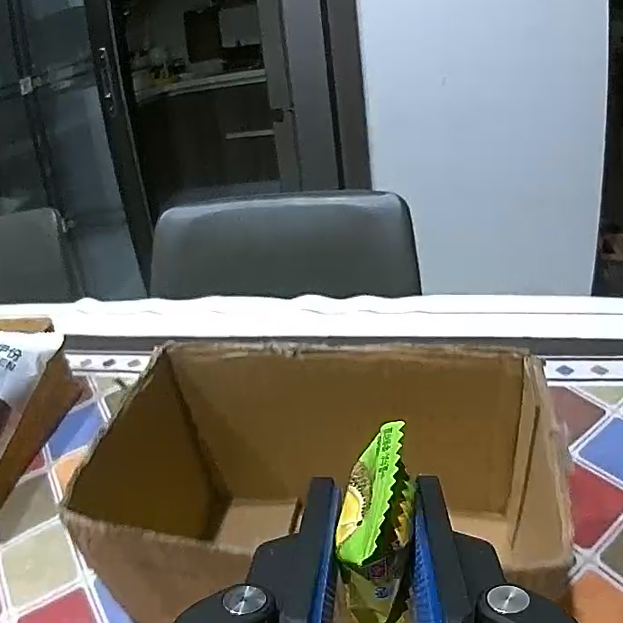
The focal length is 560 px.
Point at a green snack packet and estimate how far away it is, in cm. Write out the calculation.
Location: (371, 534)
Endpoints: (336, 531), (410, 536)
Size in pixels = √((410 − 336)² + (536 − 531)²) = 74 px
Real size ≈ 1.3 cm
Depth = focal length × real size ÷ size in pixels = 560 × 1.3 ÷ 74 = 9.8 cm
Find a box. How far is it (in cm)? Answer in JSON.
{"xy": [216, 444], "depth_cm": 38.2}
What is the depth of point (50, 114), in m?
1.480
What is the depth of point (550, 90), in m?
1.189
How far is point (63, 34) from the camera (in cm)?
132.3
